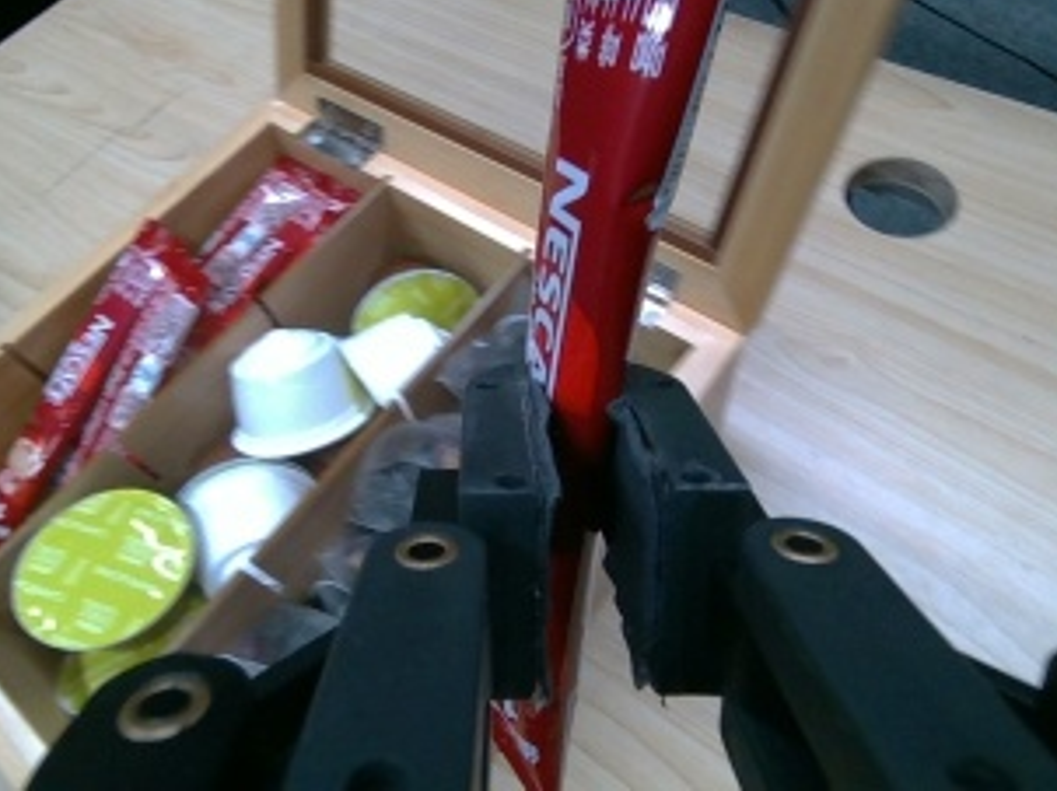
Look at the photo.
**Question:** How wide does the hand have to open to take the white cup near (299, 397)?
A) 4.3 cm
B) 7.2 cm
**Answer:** A) 4.3 cm

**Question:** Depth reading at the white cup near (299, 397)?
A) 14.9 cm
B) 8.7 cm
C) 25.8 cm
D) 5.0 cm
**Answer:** C) 25.8 cm

